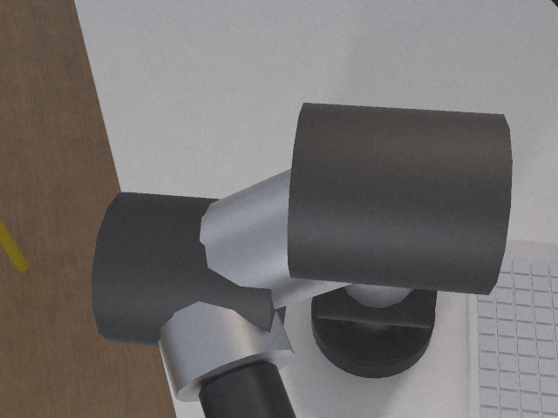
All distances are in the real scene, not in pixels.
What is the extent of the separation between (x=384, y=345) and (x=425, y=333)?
4.2 cm

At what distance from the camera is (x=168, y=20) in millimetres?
1072

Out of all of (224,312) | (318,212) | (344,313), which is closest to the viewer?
(318,212)

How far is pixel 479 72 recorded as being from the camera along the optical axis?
97.0cm

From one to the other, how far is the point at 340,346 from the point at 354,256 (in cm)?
36.6

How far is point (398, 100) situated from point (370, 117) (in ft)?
1.984

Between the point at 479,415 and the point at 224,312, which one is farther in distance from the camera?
the point at 479,415

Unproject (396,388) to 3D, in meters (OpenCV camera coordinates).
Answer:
(0.116, 0.179, 0.707)

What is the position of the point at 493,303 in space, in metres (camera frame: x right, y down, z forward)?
(0.223, 0.099, 0.742)

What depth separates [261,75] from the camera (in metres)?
0.989

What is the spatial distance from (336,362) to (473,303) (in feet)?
0.521

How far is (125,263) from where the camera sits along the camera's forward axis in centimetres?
40.5

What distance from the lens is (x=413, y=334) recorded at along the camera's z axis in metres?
0.703

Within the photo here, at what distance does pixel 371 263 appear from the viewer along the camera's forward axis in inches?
13.92

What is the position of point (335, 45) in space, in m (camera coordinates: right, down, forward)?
(0.080, -0.234, 1.018)

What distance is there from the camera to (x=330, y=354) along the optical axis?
28.02 inches

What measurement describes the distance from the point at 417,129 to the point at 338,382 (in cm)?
42.2

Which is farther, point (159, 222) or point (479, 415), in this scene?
point (479, 415)

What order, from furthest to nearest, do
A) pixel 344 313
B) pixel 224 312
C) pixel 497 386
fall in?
pixel 497 386 → pixel 344 313 → pixel 224 312

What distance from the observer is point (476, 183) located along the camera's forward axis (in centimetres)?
33.4

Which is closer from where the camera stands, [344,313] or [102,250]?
[102,250]

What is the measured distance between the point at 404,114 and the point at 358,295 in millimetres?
247

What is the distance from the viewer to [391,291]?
1.637ft
